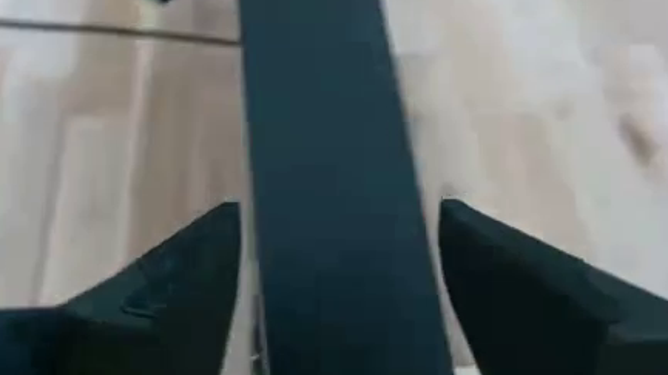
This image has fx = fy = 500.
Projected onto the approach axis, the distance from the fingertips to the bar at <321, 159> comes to 3.2 cm.
